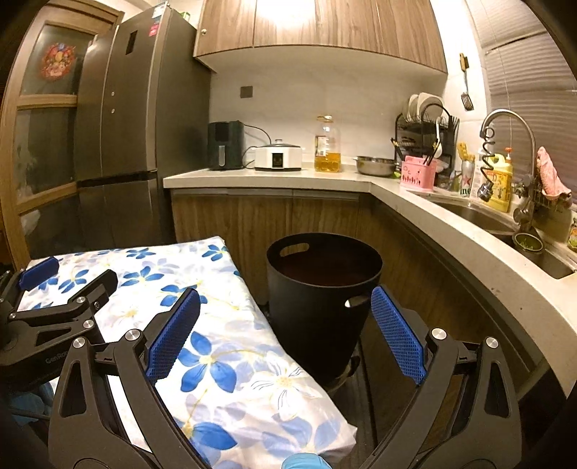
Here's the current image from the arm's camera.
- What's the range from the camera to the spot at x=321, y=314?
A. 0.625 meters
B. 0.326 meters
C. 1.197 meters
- B.
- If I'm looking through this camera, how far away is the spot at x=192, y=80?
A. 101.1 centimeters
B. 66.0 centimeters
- A.
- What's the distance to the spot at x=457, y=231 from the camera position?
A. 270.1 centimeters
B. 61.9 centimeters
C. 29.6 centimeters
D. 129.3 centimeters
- C.
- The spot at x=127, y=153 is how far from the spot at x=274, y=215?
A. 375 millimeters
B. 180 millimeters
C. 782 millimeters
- C.
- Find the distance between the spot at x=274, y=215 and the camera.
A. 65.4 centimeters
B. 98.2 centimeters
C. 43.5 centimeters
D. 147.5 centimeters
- B.
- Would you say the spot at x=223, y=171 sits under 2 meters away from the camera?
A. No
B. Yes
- B.
